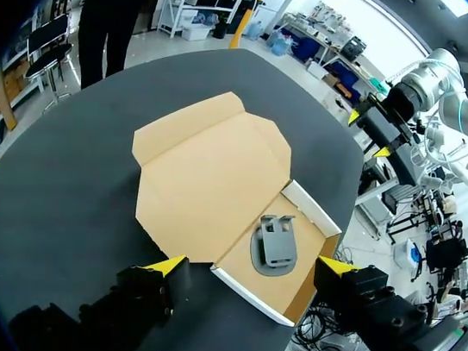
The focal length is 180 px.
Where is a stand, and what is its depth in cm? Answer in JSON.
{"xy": [275, 245], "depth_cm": 26.5}
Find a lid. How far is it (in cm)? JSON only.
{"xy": [204, 176], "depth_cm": 21.2}
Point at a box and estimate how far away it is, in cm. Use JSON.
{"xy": [315, 218], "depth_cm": 32.5}
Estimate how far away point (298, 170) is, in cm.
38.7
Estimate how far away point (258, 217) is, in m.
0.29
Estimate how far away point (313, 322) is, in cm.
87.9
